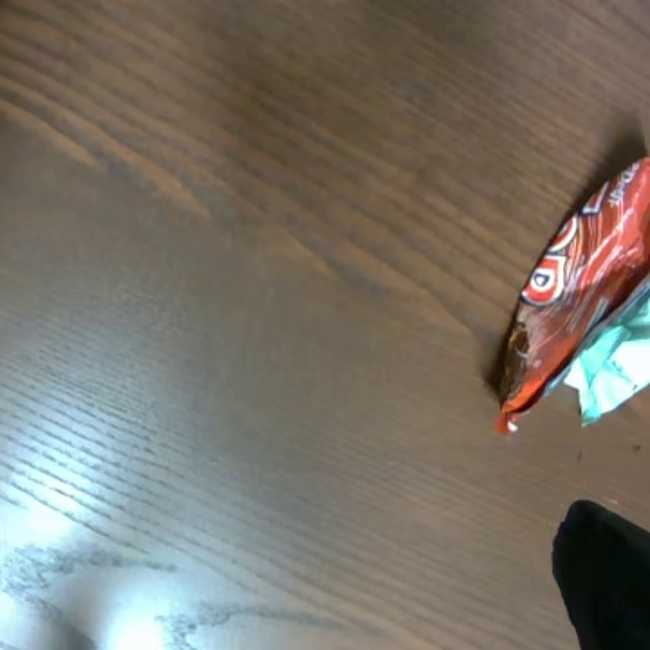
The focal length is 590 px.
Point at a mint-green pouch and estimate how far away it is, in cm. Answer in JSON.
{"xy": [636, 345], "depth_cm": 30.1}
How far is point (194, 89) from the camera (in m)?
0.304
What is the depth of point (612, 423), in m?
0.349
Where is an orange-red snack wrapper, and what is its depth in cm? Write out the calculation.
Position in the image: (600, 268)
Edges: (542, 259), (606, 320)
Span in the image = sqrt((606 - 542)**2 + (320 - 259)**2) = 88 px
Physical span ~ 4.7 cm
Distance from the camera = focal length * physical span / span in the image = 590 * 4.7 / 88 = 31.5 cm
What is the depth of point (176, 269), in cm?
31.1
